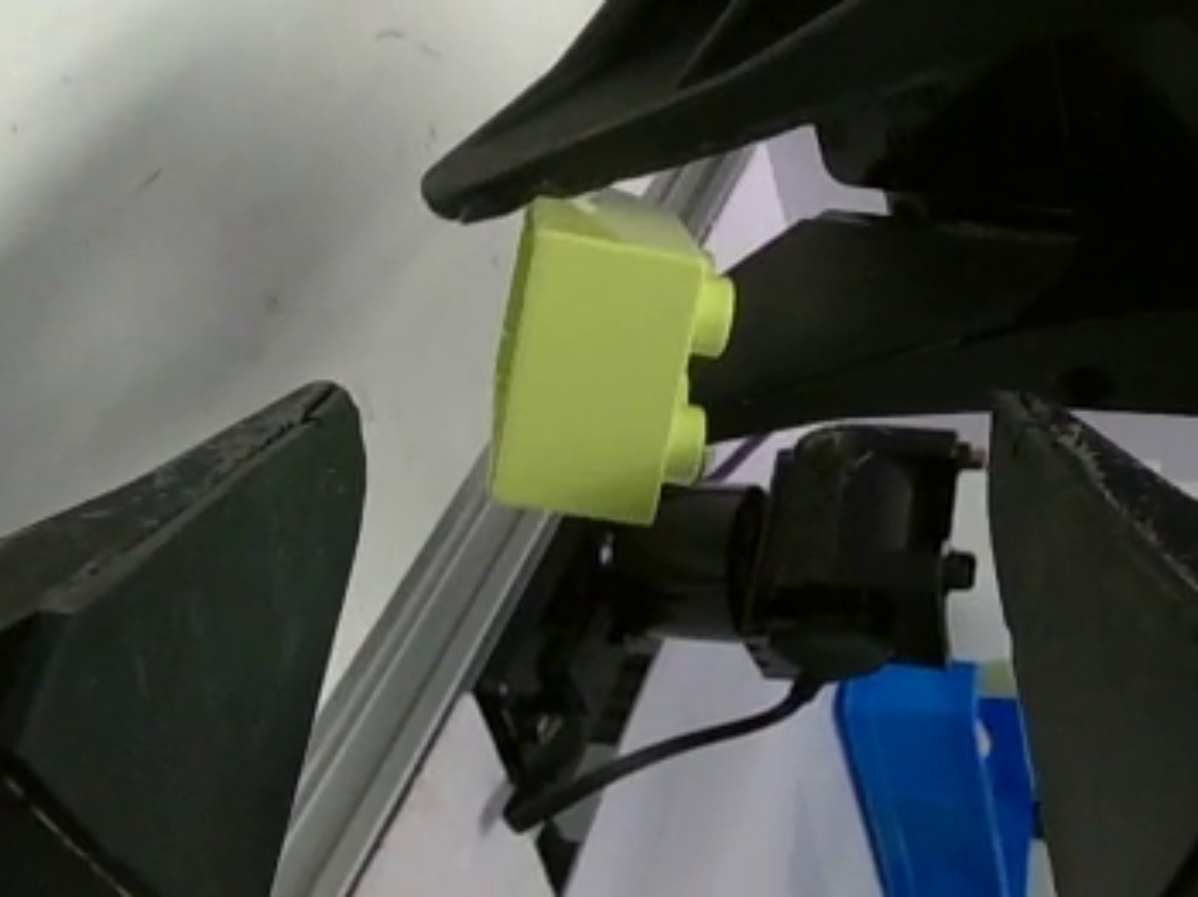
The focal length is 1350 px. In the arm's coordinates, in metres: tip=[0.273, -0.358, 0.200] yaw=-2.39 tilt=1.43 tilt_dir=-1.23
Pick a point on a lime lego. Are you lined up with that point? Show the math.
Lime lego: pixel (600, 357)
Going straight down, the gripper lands at: (632, 418)
Error right in the image ~ -0.002 m
Error up in the image ~ 0.007 m
Image right, in the arm's axes = (cos(yaw), sin(yaw)) = (cos(-2.39), sin(-2.39)) = (-0.731, -0.683)
Image up, in the arm's axes = (-sin(yaw), cos(yaw)) = (0.683, -0.731)
Move = error right * image right + error up * image up = -0.002 * (-0.731, -0.683) + 0.007 * (0.683, -0.731) = (0.006, -0.004) m
Goal = tip + move = (0.273, -0.358) + (0.006, -0.004) = (0.279, -0.362) m
Length of the move = sqrt(0.006**2 + (-0.004)**2) = 0.007 m
Lined up (within 0.02 m)? 0.007 < 0.02, so yes
